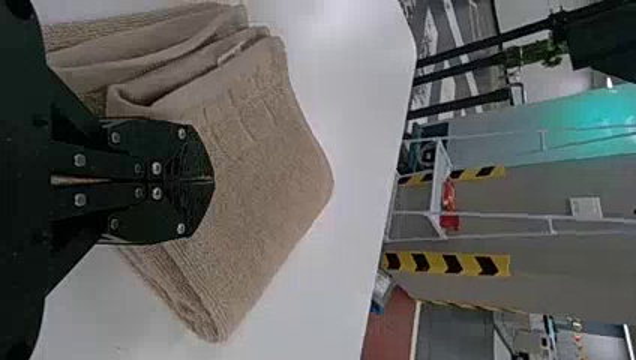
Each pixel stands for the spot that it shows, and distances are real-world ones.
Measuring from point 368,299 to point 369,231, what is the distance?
0.299ft

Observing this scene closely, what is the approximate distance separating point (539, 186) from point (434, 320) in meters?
1.81

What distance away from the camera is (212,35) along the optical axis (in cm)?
24.5

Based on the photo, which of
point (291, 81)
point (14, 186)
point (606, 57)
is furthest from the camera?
point (606, 57)

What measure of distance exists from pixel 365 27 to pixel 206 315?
0.47 meters

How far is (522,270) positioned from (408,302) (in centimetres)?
113.5

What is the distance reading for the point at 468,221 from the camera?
6.617 feet

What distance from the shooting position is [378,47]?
0.55 metres

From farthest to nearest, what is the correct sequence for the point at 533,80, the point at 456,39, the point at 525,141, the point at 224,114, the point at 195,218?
the point at 533,80, the point at 456,39, the point at 525,141, the point at 224,114, the point at 195,218

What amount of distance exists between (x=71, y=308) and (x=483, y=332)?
5.84 m

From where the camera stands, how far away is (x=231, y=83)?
0.810ft

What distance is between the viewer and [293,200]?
11.04 inches

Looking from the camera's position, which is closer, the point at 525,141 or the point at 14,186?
the point at 14,186

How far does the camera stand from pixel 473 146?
2.31m

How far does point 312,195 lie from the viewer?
297 millimetres

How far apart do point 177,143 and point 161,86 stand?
2.49 inches

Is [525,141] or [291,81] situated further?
[525,141]

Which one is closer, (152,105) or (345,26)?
(152,105)

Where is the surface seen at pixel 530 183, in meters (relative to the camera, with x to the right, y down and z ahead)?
(1.247, 0.031, 1.944)

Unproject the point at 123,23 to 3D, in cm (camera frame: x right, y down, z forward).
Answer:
(-13.2, -10.3, 21.4)

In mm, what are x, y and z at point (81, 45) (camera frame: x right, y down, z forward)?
(-142, -78, 189)

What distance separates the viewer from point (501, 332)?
19.444 feet

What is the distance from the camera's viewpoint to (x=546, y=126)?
6.846 feet
